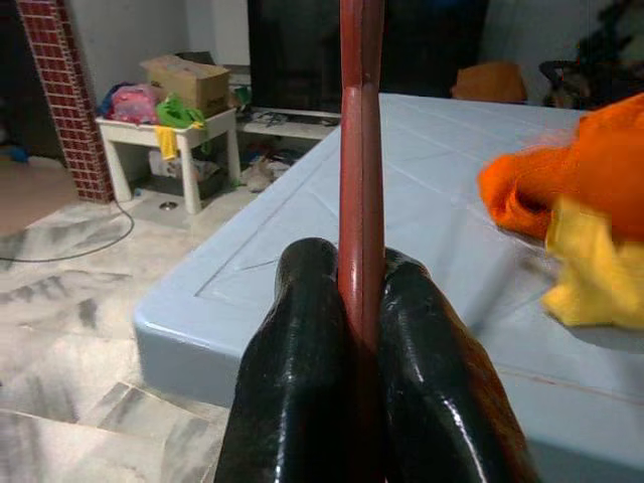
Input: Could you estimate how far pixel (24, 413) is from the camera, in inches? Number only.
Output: 38
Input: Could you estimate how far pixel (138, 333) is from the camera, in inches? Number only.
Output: 8
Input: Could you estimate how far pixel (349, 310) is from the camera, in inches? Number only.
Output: 3
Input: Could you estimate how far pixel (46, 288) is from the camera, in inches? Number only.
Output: 54
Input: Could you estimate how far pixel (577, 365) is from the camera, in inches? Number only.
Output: 8
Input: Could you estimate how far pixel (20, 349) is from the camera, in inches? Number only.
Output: 45
